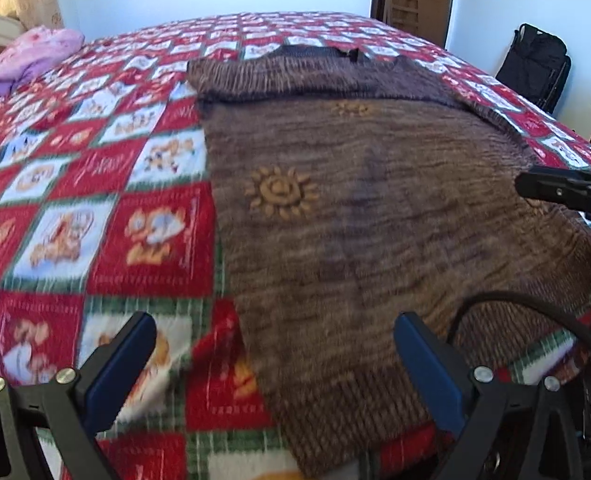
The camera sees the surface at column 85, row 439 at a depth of 37 mm.
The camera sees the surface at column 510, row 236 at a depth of 187 mm.
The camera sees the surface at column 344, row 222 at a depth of 184 mm.
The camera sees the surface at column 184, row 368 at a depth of 128 mm.
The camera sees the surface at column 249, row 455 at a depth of 105 mm.
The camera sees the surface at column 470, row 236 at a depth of 185 mm.
